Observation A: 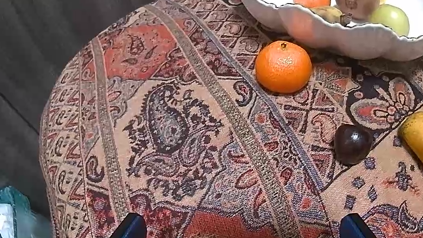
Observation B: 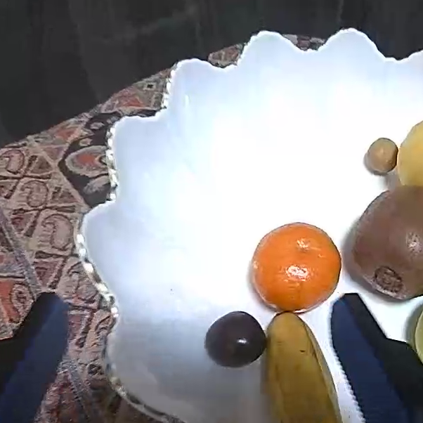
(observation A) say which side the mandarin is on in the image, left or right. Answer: Right
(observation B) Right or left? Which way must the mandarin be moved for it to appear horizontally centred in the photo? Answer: Left
